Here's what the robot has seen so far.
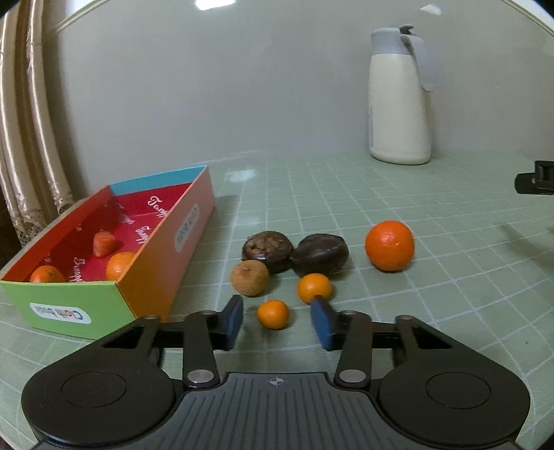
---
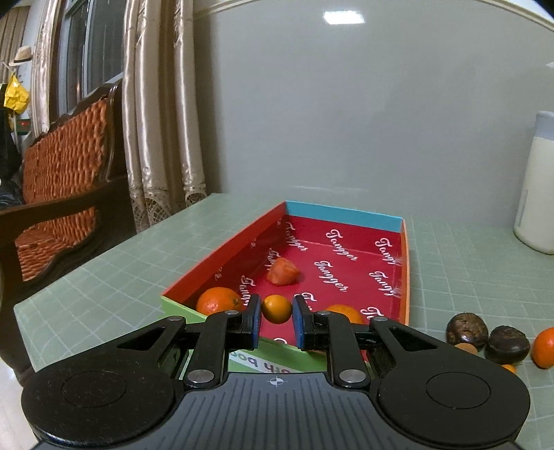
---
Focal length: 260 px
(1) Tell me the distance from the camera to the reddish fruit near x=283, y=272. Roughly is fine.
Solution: Approx. 27 centimeters
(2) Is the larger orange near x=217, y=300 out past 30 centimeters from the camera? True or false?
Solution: False
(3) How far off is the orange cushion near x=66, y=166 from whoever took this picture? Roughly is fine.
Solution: Approx. 75 centimeters
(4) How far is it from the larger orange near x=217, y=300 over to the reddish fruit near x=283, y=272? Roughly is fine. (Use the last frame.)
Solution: Approx. 9 centimeters
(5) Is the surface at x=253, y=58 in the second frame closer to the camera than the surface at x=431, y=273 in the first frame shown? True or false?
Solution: False
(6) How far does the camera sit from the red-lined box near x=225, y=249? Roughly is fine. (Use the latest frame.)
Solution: Approx. 24 centimeters
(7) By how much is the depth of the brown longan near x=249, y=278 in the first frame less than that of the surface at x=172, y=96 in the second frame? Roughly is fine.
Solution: 38 centimeters
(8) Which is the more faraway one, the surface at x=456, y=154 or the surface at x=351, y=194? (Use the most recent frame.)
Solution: The surface at x=351, y=194
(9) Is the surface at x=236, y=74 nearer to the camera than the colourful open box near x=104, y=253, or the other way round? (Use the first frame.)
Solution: The colourful open box near x=104, y=253
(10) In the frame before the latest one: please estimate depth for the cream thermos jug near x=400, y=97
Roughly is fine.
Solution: Approx. 35 centimeters
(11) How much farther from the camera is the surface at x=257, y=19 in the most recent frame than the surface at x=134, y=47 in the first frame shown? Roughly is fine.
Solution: 6 centimeters
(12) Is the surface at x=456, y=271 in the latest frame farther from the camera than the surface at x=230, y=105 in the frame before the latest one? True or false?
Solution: False
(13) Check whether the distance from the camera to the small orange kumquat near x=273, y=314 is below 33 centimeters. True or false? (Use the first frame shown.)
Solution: True
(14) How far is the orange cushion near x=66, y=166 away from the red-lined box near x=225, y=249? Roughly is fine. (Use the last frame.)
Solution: Approx. 98 centimeters
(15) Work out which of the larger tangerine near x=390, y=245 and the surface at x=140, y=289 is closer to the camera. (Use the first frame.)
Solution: The surface at x=140, y=289
